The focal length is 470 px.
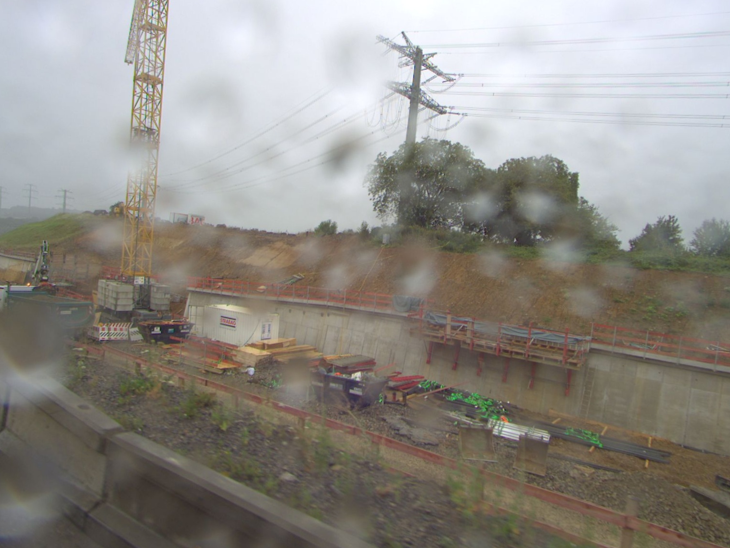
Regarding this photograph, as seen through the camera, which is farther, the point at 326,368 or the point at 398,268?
the point at 398,268

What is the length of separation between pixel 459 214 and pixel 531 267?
94.4ft

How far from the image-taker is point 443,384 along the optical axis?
33.1 m

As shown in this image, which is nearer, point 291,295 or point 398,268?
point 291,295

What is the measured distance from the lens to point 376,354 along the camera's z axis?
1441 inches

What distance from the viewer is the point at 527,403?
97.7ft

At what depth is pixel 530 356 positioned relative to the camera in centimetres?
2821

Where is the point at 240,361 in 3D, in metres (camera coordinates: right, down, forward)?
(-8.05, 5.48, 30.63)

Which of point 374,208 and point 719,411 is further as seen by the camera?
point 374,208

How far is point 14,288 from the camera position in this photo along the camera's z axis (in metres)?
32.7

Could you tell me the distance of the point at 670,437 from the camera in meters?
25.5

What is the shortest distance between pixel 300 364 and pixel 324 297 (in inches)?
542

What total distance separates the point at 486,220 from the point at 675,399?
173ft

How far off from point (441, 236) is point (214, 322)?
24683mm

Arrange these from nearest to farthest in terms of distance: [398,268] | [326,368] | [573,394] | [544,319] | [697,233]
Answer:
[326,368] < [573,394] < [544,319] < [398,268] < [697,233]

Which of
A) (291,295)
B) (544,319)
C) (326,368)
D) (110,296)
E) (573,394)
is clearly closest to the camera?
(326,368)

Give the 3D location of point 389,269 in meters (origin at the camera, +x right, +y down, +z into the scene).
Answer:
(2.39, -0.42, 46.31)

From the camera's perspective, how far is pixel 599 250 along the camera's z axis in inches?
1685

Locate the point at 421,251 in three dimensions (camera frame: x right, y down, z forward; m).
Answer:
(5.67, -2.22, 47.62)

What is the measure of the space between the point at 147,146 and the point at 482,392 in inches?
1219

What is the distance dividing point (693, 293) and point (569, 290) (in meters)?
7.72

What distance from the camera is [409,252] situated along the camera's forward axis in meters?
48.3

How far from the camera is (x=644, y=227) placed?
232 feet
